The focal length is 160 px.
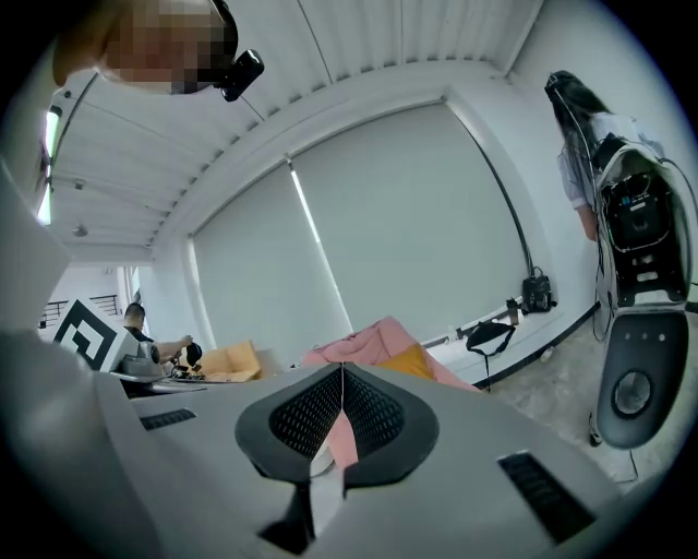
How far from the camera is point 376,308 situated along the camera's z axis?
1268 mm

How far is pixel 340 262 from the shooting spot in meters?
1.297

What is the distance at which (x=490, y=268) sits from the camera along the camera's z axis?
1106 mm

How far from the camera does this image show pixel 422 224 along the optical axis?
3.859 feet

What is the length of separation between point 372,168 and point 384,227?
20.50 inches

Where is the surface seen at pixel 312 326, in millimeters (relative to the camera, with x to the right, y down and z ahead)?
(-305, 422, 1367)

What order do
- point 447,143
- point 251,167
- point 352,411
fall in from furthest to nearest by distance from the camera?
point 251,167
point 447,143
point 352,411

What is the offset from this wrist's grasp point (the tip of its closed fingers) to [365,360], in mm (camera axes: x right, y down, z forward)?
(112, 435, 799)

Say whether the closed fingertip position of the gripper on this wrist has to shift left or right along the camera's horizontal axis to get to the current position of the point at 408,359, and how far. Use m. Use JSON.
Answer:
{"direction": "right", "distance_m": 0.315}

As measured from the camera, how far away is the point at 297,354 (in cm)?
140.4

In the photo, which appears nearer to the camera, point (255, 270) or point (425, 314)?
point (425, 314)

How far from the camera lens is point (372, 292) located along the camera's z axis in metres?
1.267

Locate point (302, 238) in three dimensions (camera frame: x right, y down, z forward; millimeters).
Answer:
(-383, -333, 1344)

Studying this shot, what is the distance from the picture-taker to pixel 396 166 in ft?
3.860

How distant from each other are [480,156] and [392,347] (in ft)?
5.845

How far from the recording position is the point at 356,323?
1300 mm

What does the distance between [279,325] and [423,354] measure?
1.205 metres

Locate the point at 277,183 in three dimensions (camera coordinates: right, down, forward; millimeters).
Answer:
(-660, -882, 1356)

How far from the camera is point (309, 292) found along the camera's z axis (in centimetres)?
135.6

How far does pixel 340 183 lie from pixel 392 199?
0.442 meters

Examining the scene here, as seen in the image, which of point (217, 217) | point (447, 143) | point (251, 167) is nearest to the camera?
point (447, 143)

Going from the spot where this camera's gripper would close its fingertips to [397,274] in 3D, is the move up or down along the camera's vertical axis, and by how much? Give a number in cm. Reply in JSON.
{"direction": "up", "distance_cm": 7.8}

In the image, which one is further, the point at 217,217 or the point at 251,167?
the point at 217,217

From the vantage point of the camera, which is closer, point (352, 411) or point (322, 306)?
point (352, 411)

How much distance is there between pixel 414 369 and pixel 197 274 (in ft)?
7.694

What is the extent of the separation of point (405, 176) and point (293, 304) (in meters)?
1.419

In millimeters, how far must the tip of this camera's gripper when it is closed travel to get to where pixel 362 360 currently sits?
913
